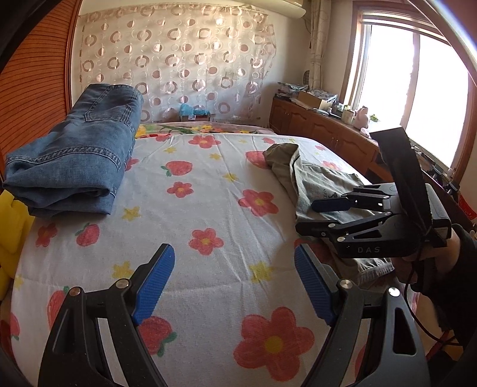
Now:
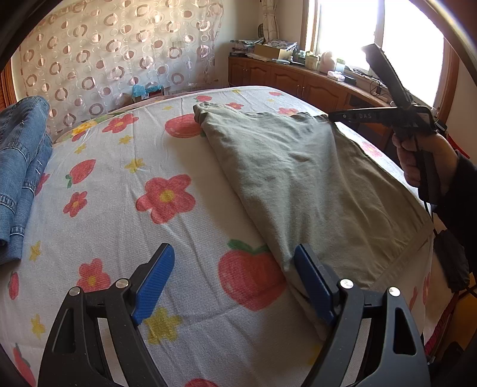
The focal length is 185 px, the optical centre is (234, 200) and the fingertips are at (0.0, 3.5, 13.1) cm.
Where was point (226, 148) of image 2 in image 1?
[295, 183]
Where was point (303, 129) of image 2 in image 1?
[339, 181]
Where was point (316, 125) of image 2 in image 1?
[349, 180]
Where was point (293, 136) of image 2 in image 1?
[335, 185]
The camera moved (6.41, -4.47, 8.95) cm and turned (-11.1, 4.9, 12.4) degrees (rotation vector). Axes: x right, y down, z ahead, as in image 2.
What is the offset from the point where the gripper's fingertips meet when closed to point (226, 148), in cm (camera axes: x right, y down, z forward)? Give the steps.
In image 1: (295, 183)
Lens distortion: too large to triangulate
Depth ≈ 17.5 cm
Right of the camera ≈ -0.7 cm
Down from the camera ≈ -5.1 cm
Offset = (right, down, depth) − fingertips = (-0.7, -5.1, 17.5) − (0.0, 3.5, 13.1) = (-0.7, -8.6, 4.4) cm
If I closed now, would that point be between the fingertips? no
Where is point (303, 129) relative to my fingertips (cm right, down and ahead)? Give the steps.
In image 1: (339, 181)
Lens distortion: too large to triangulate
Depth ≈ 22.1 cm
Right of the camera ≈ 9.2 cm
Down from the camera ≈ -9.5 cm
Offset = (right, down, depth) − fingertips = (9.2, -9.5, 22.1) − (0.0, 3.5, 13.1) = (9.2, -13.0, 9.0) cm
If I closed now, would that point be between the fingertips? no
